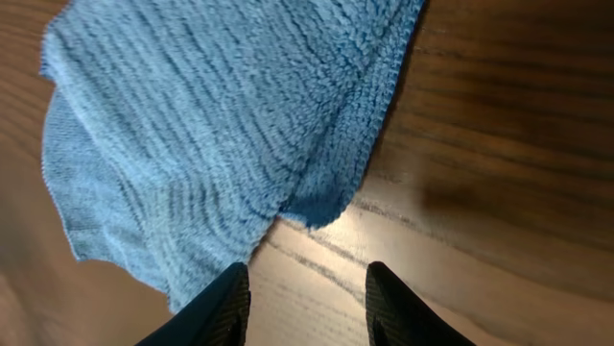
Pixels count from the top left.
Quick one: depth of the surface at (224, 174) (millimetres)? Approx. 125 millimetres
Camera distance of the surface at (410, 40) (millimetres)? Approx. 94 millimetres
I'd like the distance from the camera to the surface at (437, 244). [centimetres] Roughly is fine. Approx. 11 centimetres
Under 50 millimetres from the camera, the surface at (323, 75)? No
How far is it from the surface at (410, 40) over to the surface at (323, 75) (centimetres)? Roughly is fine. Approx. 3 centimetres
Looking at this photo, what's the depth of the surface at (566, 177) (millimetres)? Approx. 86 millimetres
